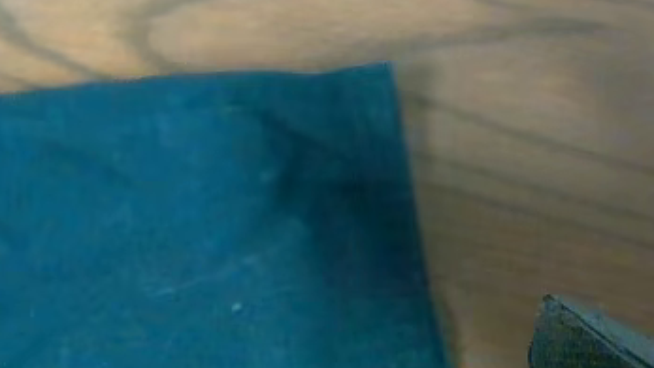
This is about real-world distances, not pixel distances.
Straight-line distance, pixel (257, 301) to pixel (212, 191): 1.9 in.
The range from the camera to pixel (212, 191) is 9.9 in.
The photo places pixel (515, 208) at a depth of 9.7 in.
